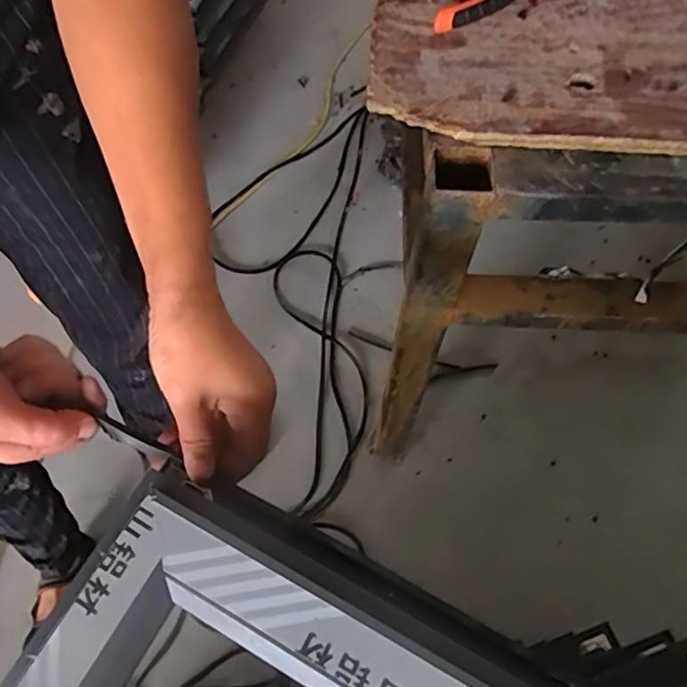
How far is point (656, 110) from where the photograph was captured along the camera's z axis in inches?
18.56

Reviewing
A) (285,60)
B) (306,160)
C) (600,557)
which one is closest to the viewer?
(600,557)

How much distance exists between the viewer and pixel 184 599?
0.26 meters

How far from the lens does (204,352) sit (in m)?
0.33

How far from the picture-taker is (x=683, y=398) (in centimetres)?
115.3

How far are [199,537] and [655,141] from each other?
0.44 m

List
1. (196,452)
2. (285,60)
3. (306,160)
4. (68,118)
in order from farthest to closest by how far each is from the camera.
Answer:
(285,60)
(306,160)
(68,118)
(196,452)

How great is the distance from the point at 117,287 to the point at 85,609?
0.49 meters

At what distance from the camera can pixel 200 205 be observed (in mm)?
342

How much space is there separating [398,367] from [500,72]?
33.9 centimetres

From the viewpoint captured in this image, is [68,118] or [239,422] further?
[68,118]

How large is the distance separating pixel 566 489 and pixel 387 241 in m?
0.66

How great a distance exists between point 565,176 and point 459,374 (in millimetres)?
758

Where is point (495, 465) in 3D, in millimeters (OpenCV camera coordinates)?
(293, 238, 1109)

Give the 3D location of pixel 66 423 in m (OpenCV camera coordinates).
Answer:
(-0.171, 0.049, 0.343)

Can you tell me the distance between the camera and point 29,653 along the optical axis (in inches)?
9.51

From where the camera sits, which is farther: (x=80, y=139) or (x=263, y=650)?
(x=80, y=139)

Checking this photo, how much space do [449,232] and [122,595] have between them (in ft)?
1.23

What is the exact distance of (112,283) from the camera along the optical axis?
2.174 ft

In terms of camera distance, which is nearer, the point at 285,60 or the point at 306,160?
the point at 306,160

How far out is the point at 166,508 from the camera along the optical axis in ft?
0.90

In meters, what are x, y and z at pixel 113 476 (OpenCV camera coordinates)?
(-0.436, 0.252, 1.052)

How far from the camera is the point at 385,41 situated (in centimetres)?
49.6
